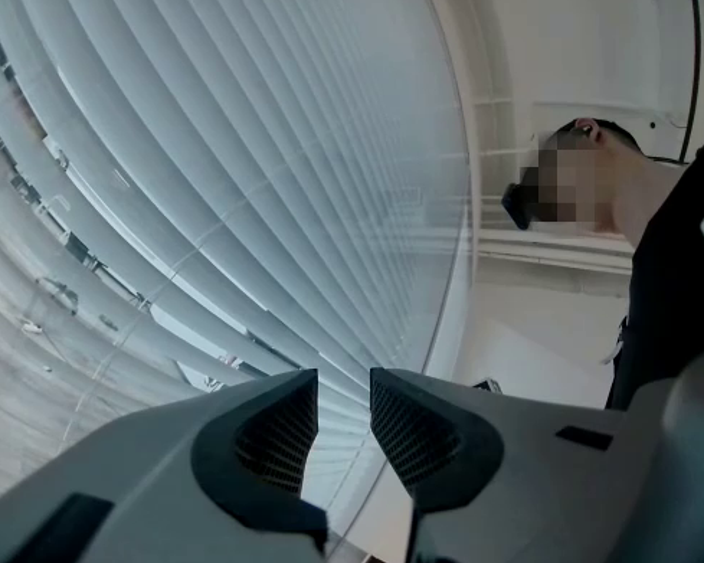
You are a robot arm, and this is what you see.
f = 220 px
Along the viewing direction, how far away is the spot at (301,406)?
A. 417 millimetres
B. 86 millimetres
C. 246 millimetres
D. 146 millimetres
B
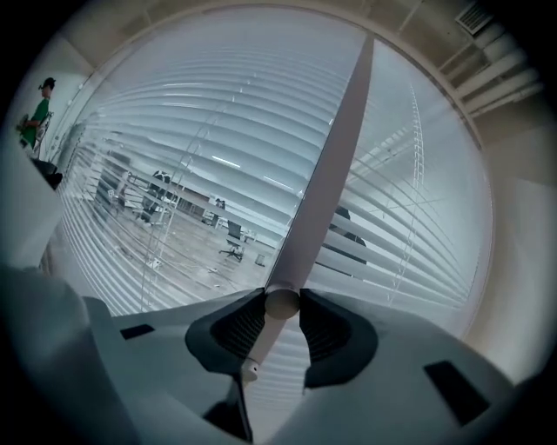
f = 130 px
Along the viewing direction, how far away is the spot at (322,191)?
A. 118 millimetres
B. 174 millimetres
A
